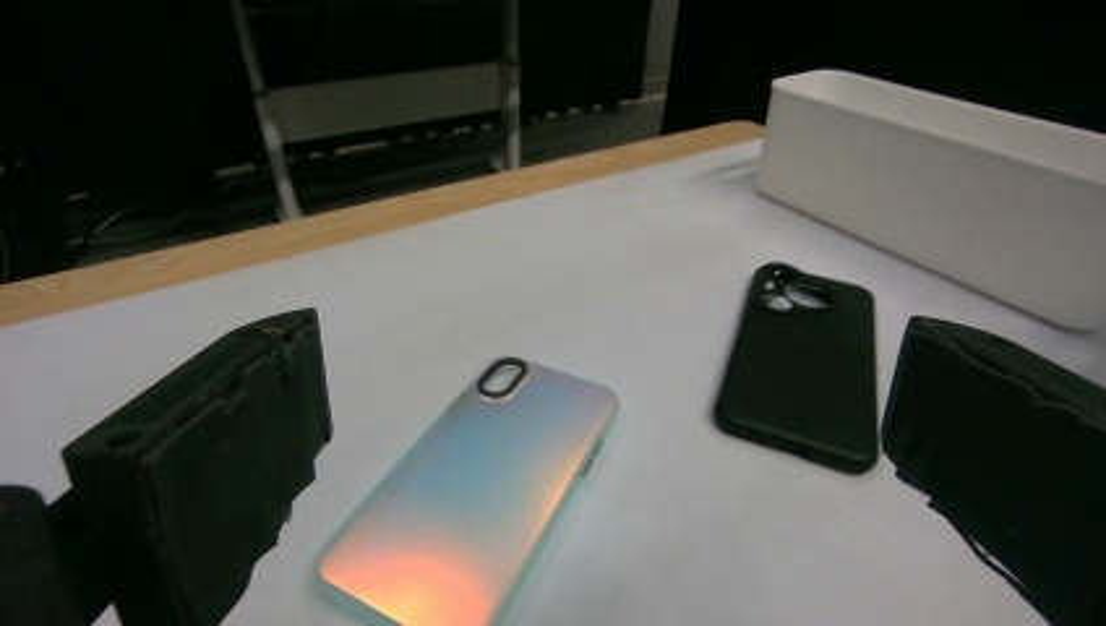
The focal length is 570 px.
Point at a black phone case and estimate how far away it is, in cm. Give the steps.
Pixel: (796, 363)
Opposite edges: (733, 344), (875, 386)
Apparent size = √((875 − 733)² + (386 − 344)²) = 148 px
True size ≈ 7.5 cm
Depth = focal length × true size / apparent size = 570 × 7.5 / 148 = 28.9 cm
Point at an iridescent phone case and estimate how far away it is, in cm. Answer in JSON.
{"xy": [470, 502], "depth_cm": 23.6}
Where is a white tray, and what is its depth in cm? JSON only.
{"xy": [940, 196], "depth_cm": 38.0}
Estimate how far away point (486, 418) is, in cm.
27.2
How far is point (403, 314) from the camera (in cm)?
34.7
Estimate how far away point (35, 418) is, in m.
0.27
